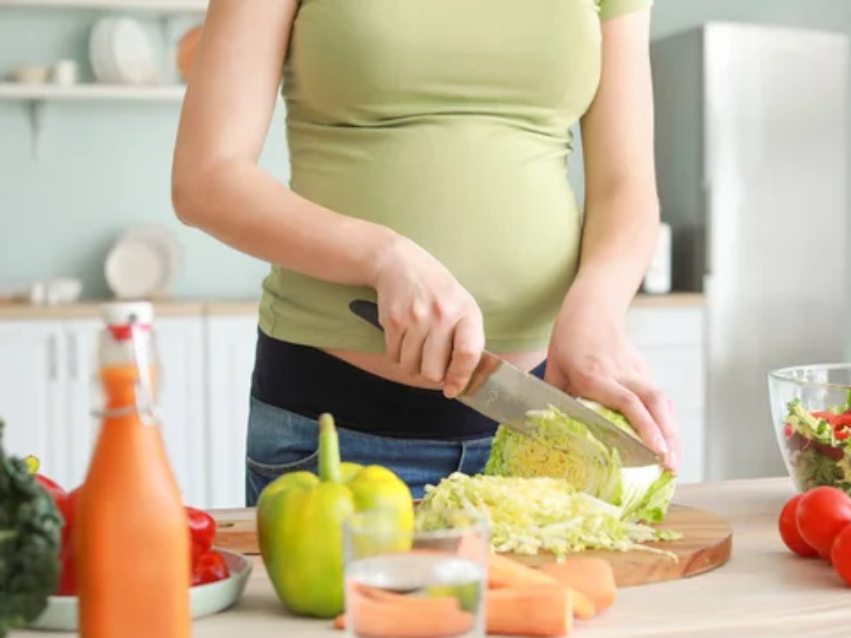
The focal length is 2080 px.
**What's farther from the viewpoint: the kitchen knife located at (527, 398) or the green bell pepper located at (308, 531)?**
the kitchen knife

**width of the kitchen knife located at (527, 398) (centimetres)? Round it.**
4 cm

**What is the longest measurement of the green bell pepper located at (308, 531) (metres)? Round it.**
0.14 m

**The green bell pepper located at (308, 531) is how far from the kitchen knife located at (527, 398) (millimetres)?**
351 mm

